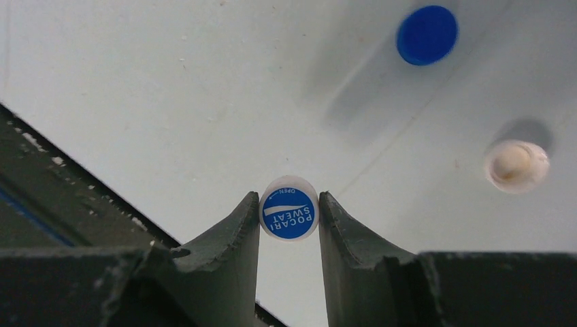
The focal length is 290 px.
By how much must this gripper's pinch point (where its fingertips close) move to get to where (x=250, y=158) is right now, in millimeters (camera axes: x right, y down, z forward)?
(-27, -22, 51)

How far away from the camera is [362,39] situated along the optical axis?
172mm

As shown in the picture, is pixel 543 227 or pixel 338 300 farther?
pixel 543 227

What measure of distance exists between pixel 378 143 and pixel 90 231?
23.1 centimetres

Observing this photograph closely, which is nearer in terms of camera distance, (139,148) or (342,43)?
(342,43)

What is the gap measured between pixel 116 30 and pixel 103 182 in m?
0.110

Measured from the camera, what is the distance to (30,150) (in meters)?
0.223

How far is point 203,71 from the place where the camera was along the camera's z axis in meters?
0.190

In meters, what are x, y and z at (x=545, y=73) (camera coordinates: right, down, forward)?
(0.143, -0.050, 0.162)

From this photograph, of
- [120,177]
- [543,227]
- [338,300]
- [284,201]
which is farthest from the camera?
[120,177]

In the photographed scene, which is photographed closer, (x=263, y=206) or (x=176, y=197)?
(x=263, y=206)

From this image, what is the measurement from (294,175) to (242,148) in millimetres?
40

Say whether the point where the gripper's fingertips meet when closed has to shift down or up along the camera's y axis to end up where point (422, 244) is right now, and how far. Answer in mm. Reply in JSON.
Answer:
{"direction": "down", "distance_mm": 36}

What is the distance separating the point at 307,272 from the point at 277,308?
0.138 ft

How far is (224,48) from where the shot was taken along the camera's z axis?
0.185 metres

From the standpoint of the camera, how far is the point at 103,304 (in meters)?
0.032

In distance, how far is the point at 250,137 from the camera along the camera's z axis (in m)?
0.197

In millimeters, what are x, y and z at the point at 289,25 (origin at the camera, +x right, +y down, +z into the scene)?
(-1, -83, 176)

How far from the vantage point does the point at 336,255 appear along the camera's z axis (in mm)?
77

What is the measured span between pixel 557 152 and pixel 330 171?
13.4 centimetres

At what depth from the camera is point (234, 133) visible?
0.649 feet

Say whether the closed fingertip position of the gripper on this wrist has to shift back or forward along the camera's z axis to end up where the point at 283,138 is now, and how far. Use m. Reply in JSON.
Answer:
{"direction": "forward", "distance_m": 0.044}

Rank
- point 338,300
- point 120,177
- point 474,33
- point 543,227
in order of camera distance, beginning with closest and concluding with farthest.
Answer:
point 338,300 < point 474,33 < point 543,227 < point 120,177

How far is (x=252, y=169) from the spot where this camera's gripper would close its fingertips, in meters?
0.061

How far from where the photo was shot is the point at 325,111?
18.5 cm

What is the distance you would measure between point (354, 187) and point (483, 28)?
0.382ft

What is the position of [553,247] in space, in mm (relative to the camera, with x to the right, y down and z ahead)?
(168, 53, 185)
